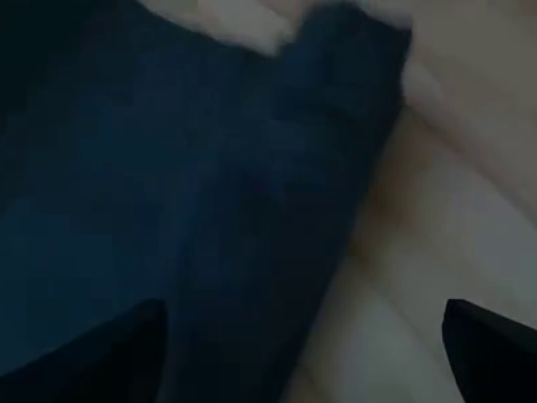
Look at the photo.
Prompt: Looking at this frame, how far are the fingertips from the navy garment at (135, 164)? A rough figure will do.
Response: 14 centimeters.

